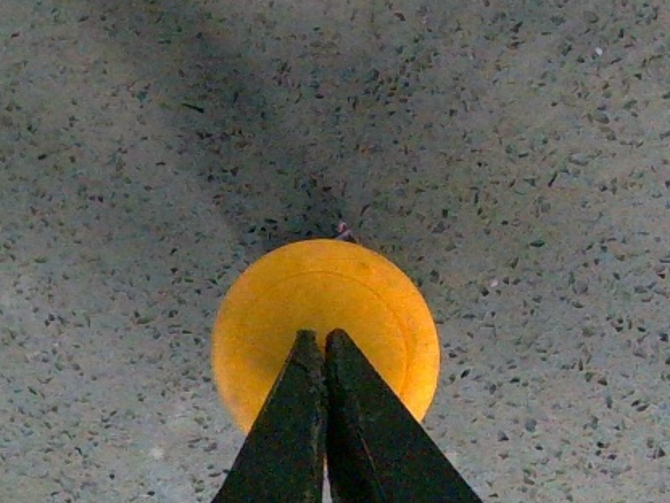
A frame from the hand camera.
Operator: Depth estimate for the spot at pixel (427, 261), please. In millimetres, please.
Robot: 165
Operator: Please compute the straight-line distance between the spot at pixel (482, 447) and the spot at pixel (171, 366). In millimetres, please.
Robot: 82
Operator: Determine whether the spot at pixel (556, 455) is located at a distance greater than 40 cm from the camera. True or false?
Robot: False
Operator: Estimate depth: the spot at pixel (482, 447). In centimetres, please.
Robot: 16.7
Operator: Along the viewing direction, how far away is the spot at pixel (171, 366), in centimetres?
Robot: 17.1
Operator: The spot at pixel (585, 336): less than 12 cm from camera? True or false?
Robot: False
